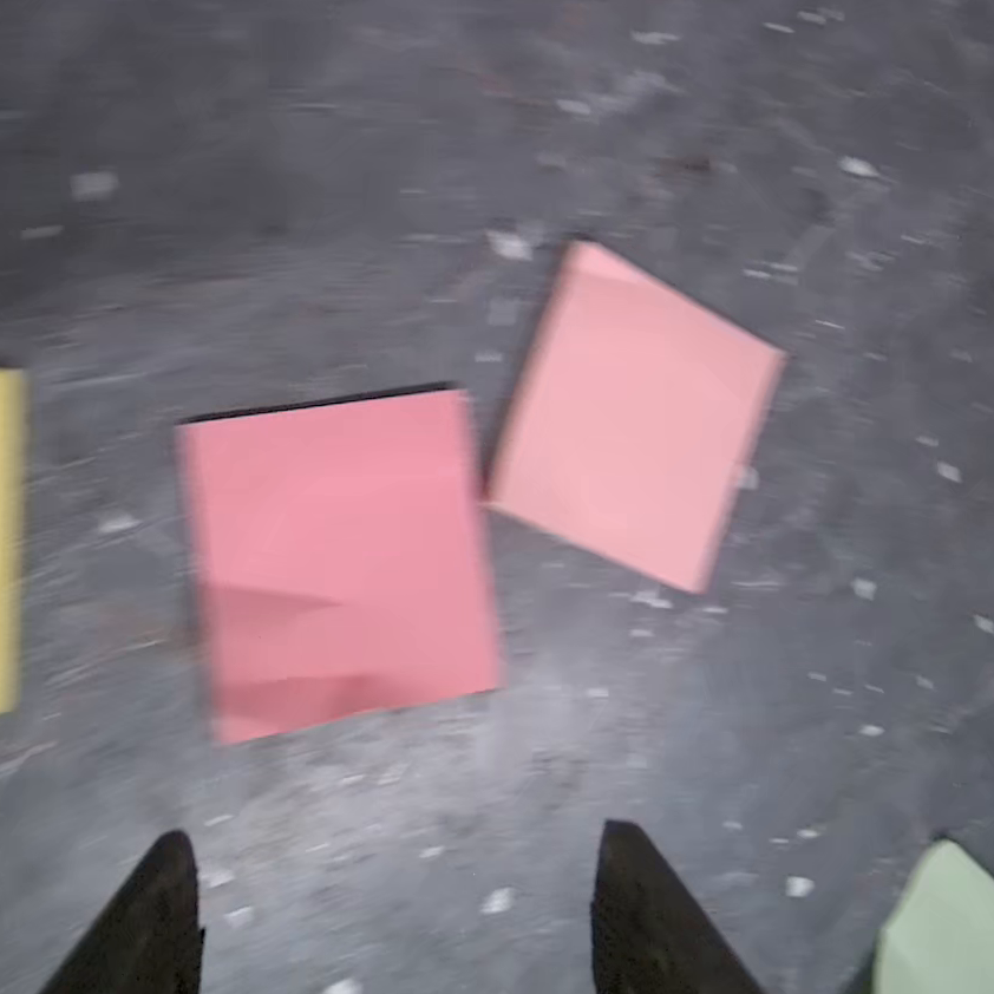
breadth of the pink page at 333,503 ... 77 mm
